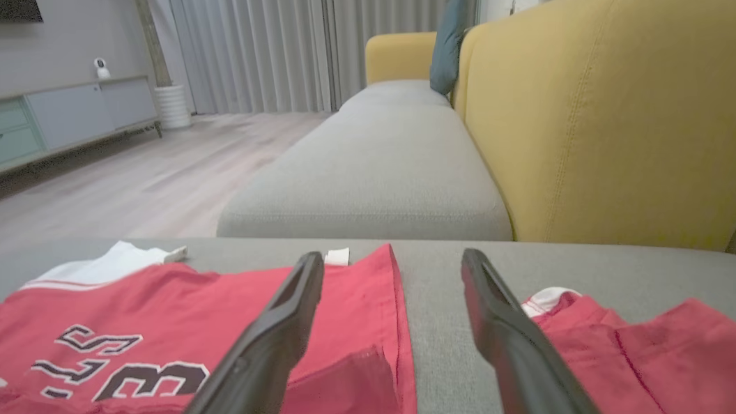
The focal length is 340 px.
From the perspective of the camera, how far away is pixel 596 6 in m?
0.436

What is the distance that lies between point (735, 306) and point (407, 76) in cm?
266.9

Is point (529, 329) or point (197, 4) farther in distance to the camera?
point (197, 4)

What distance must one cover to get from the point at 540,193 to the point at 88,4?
3.515m

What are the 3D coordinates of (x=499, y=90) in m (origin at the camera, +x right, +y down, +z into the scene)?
(0.314, -0.276, 0.822)

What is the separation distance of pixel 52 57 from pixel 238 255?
117.86 inches

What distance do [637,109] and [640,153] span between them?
2.33 inches

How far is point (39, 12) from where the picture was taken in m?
2.264

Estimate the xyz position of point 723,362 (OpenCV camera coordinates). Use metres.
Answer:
(0.175, 0.076, 0.147)

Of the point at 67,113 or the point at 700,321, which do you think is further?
the point at 67,113

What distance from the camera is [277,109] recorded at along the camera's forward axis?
3895 mm

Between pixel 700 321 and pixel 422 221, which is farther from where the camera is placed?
pixel 422 221

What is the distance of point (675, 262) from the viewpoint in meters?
0.363

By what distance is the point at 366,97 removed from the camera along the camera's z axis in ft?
6.183

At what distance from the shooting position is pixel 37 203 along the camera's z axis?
1749 mm

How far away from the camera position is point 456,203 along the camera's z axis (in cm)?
60.7

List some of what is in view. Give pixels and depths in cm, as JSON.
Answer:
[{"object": "longer grey seat", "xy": [380, 179], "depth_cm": 68.4}, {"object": "yellow backrest", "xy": [624, 109], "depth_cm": 42.4}]

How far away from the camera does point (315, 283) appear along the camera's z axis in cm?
9.9
